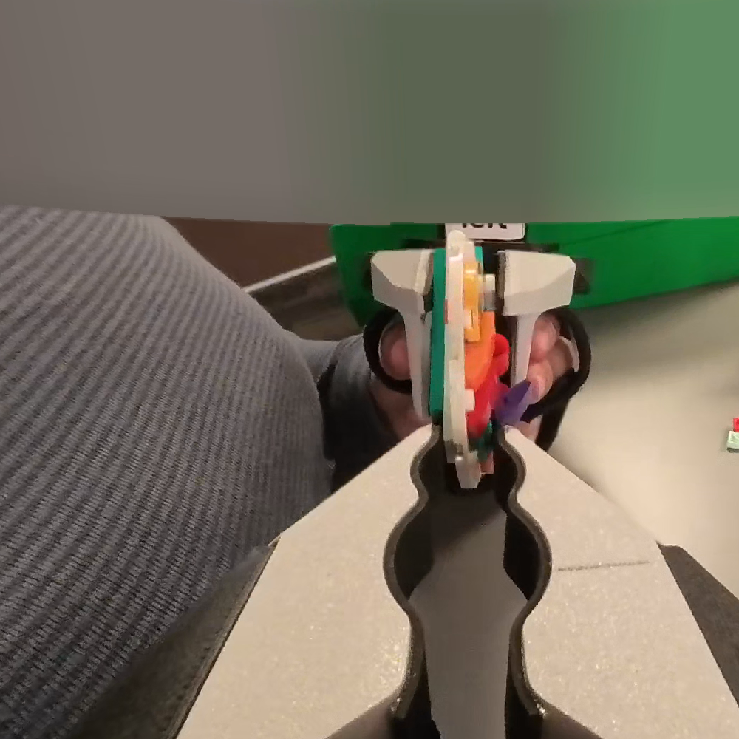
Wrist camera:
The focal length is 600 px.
Relative to the camera, the surface at (105, 736) sits at a depth of 2.6 inches.
Between the surface at (239, 454) and the surface at (502, 468), the greater distance from the camera belongs to the surface at (239, 454).
Of the surface at (90, 457) and the surface at (239, 345), nearest the camera position is the surface at (90, 457).
The estimated distance from the surface at (553, 695) to the surface at (105, 736) is 2.0 inches.
The surface at (553, 695) lies at roughly 2.5 inches from the camera.
The surface at (732, 689) sits 2.3 inches from the camera.
A straight line from the surface at (732, 689) to the surface at (239, 345) would be 8.1 inches long.
